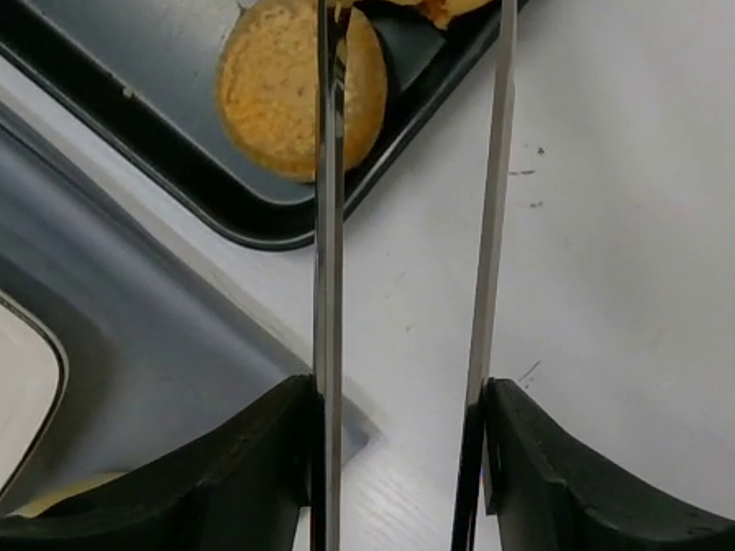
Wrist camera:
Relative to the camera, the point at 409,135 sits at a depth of 24.4 centimetres.
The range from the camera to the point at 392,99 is 26.3 centimetres.
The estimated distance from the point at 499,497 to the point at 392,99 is 18.1 centimetres.
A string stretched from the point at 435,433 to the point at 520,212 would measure 10.5 centimetres.
